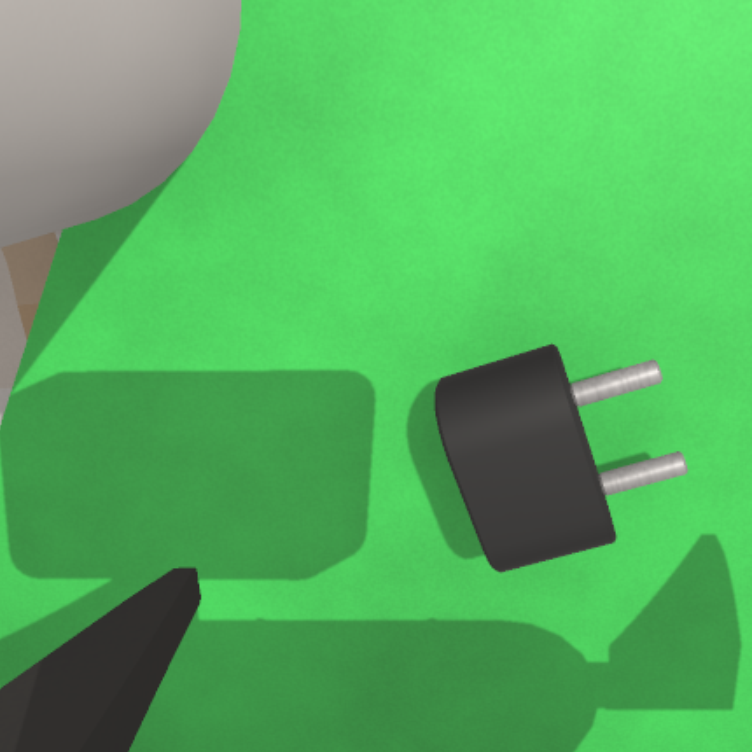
Question: If the hand keeps moving straight where it points, how far until the fingertips are level with the charger, in centimeters? Return JSON.
Answer: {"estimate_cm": 1.8}

Question: Give me the fingertip distance to the spot at pixel [91, 340]. Answer in centimeters. Return JSON.
Answer: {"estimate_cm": 9.8}

Question: Compute the x-y correction (tool frame, no approach) needed to point the gripper at the charger. Answer in centimeters. Return JSON. Use signs: + is right and down.
Answer: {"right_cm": 0.1, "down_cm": -1.1}

Question: Which side of the fingers is the spot at pixel [665, 144] on, and how far over, in centimeters? Return JSON. Positive means right.
Answer: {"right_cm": 2.4}

